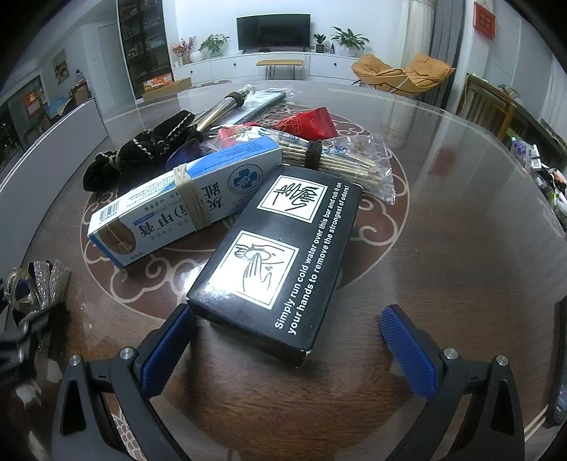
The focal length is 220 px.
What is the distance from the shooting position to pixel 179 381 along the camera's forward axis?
3.56 inches

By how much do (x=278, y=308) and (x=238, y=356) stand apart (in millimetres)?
43

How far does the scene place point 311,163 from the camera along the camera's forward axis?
0.163 metres

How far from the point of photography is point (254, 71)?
7.116ft

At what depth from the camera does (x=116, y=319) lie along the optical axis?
0.107 meters

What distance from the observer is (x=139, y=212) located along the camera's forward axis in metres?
0.109

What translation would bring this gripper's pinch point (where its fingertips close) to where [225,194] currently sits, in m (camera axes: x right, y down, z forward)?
(-0.042, -0.068, 0.008)

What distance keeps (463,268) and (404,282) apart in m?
0.062

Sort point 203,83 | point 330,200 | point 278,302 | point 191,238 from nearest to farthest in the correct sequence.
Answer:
1. point 278,302
2. point 330,200
3. point 191,238
4. point 203,83

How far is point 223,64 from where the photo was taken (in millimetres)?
2094

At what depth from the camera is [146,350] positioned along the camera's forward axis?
0.212ft

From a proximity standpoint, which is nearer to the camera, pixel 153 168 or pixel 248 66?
pixel 153 168

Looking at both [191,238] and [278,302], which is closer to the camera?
[278,302]

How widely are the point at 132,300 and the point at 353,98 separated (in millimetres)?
444

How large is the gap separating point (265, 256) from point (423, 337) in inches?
3.15

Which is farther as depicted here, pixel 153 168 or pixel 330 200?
pixel 153 168

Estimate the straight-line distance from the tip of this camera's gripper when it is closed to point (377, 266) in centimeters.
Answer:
6.1

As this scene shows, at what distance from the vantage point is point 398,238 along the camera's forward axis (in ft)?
0.473

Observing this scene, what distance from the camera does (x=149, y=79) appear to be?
206.7 cm

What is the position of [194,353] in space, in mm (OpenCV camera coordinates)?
(-51, 60, 101)

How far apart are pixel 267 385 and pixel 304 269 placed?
0.205 feet

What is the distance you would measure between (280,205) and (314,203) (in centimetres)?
1.9

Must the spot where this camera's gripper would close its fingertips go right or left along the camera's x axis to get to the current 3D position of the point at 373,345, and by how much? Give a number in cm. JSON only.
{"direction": "right", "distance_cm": 4.6}

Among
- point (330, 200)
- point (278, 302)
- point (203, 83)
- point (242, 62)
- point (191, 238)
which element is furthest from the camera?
point (203, 83)

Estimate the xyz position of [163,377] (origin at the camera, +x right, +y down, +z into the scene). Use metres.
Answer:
(-0.050, 0.055, 0.066)

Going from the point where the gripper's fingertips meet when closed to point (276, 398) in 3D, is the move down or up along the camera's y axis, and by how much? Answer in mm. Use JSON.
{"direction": "down", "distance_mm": 41}

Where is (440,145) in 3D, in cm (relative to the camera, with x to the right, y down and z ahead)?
(23.1, -14.7, 24.4)
